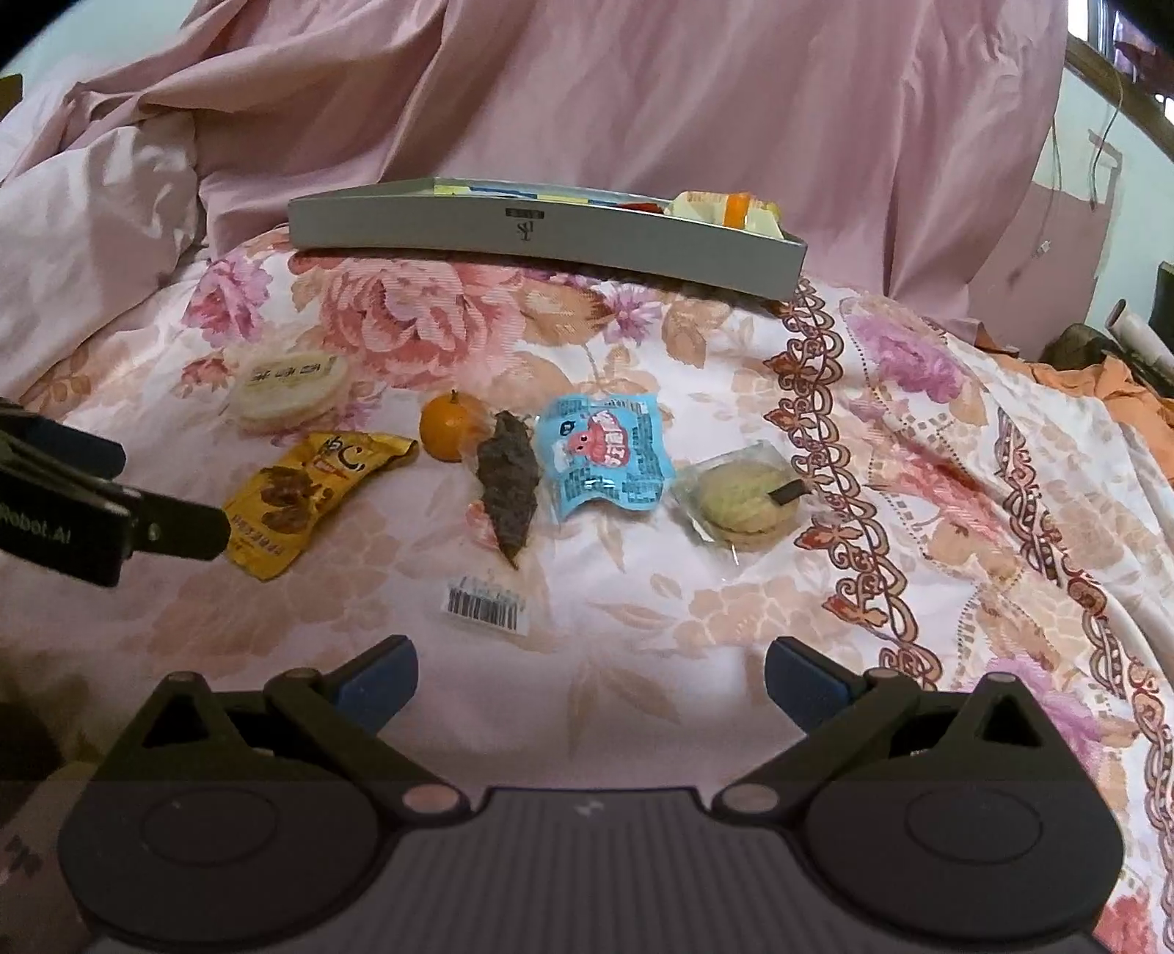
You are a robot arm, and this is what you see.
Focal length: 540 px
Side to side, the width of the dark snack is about 25 millimetres.
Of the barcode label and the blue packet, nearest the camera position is the barcode label.
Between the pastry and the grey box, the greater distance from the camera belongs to the grey box.
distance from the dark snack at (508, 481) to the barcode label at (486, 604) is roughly 55 millimetres
